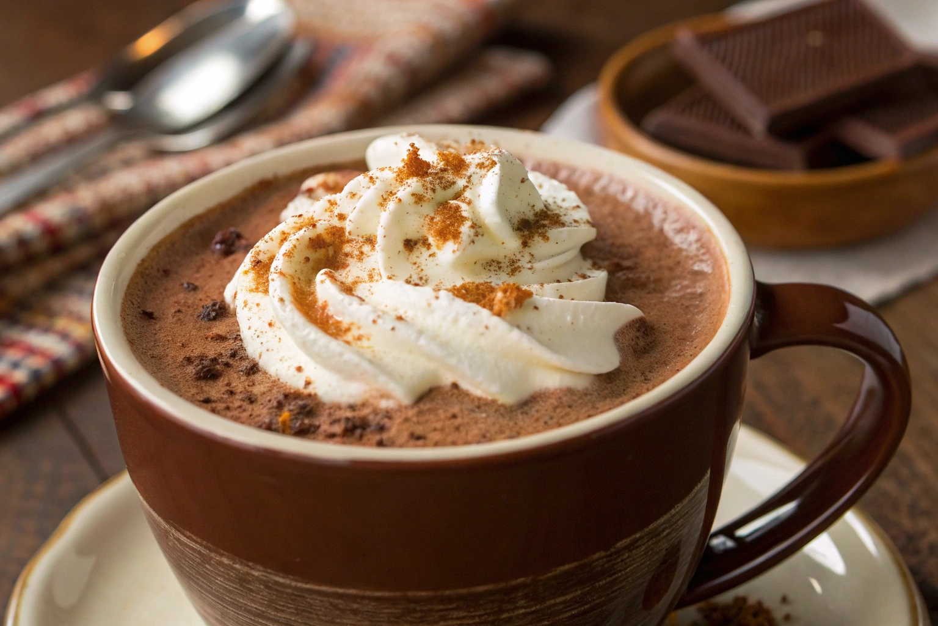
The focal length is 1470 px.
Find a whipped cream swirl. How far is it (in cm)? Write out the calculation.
Position in the image: (428, 280)
Opposite edges: (228, 287), (636, 309)
Apparent span = √((636 - 228)² + (309 - 287)²) = 409 px
Real span ≈ 5.8 cm
Distance from the camera = focal length · real span / apparent span = 1470 · 5.8 / 409 = 20.8 cm
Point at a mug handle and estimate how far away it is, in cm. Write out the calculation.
Position in the image: (838, 454)
Opposite edges: (720, 592), (864, 302)
Apparent span = √((864 - 720)² + (592 - 302)²) = 324 px
Real span ≈ 5.0 cm
Distance from the camera = focal length · real span / apparent span = 1470 · 5.0 / 324 = 22.7 cm
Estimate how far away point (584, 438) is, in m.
0.183
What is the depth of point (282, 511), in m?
0.187
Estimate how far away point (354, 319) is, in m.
0.202
